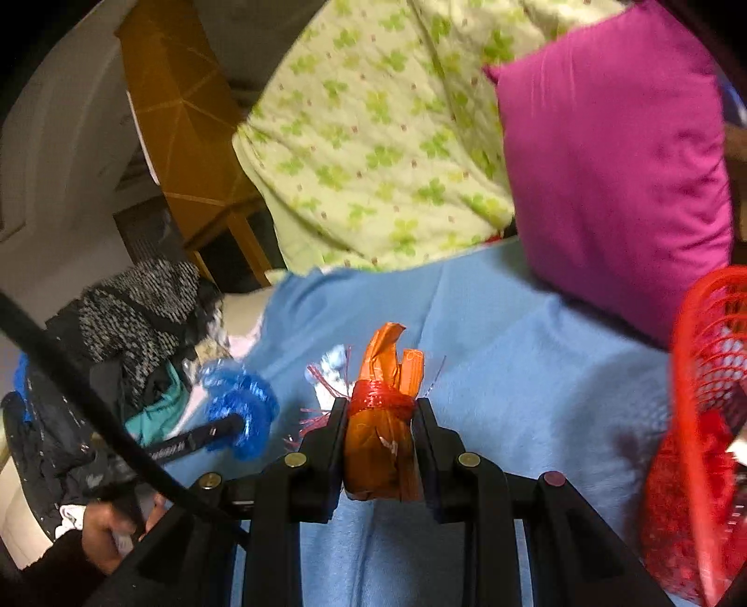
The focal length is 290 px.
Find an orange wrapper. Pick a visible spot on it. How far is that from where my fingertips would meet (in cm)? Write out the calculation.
Where the fingertips would meet: pixel (380, 408), depth ≈ 12.9 cm
Orange wrapper: pixel (381, 448), depth ≈ 9.6 cm
Forward = object depth - fingertip depth = 9.6 - 12.9 = -3.3 cm
Right of the fingertips ≈ 0.0 cm
Down from the fingertips ≈ 0.6 cm
Distance = √(forward² + right² + down²) = √((-3.3)² + 0.0² + 0.6²) = 3.4 cm
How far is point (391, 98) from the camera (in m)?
0.742
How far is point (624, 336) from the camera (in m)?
0.242
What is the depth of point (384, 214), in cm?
87.6
